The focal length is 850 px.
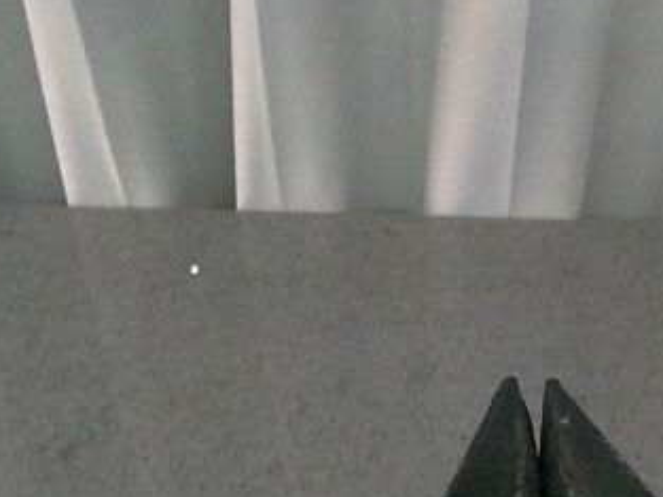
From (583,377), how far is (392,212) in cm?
25.4

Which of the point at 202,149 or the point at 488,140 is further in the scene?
the point at 202,149

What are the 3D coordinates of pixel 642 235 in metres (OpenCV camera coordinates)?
(0.234, -0.009, 0.614)

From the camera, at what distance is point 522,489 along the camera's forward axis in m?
0.077

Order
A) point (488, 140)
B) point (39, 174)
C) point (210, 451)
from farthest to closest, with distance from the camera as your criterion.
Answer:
point (39, 174), point (488, 140), point (210, 451)

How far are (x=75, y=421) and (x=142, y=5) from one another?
11.21 inches

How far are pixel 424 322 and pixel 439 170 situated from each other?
145mm

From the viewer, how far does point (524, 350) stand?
20.07 inches

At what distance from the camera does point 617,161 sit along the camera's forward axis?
0.629 metres

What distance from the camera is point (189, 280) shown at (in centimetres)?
59.1

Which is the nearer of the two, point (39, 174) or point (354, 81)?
point (354, 81)

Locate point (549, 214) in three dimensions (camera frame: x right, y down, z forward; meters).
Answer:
(0.169, -0.026, 0.639)

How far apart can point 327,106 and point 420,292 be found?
5.96 inches

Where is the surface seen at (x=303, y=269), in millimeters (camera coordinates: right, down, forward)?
(-18, 15, 595)

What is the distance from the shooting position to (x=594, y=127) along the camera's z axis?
1.981ft

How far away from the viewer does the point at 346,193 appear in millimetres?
661

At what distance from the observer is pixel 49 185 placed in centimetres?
70.7

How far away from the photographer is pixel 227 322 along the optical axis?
550 millimetres

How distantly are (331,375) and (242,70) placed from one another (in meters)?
0.223

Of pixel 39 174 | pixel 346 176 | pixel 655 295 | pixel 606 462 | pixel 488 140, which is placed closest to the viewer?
pixel 606 462

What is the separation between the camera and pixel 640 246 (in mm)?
603

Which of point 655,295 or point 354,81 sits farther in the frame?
point 354,81

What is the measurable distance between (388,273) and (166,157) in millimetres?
201
